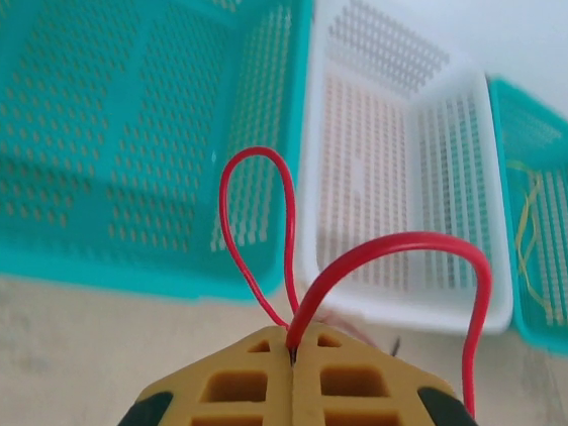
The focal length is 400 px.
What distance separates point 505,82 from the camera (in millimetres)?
521

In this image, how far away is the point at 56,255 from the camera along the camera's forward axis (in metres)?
0.211

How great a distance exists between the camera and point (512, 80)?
2.169 feet

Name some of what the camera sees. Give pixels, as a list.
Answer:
- thin red wire (289,232)
- teal plastic mesh basket (90,112)

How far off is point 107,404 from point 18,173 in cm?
18.8

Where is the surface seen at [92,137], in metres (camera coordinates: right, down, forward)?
(-0.163, -0.064, 0.333)

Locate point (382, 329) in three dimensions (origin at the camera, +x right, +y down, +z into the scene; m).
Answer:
(0.112, 0.132, 0.450)

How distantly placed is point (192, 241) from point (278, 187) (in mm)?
104

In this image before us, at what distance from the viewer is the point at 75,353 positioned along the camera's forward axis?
0.296 meters

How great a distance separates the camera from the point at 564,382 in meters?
0.606

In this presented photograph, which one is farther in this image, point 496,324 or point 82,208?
point 496,324

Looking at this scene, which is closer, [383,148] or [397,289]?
[397,289]

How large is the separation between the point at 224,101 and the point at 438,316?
0.293 m

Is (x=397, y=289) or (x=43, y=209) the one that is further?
(x=397, y=289)

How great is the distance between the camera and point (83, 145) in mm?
328

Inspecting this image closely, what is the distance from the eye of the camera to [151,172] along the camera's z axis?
35.2 cm

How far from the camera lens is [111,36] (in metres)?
0.362

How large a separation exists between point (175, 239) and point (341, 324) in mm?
197
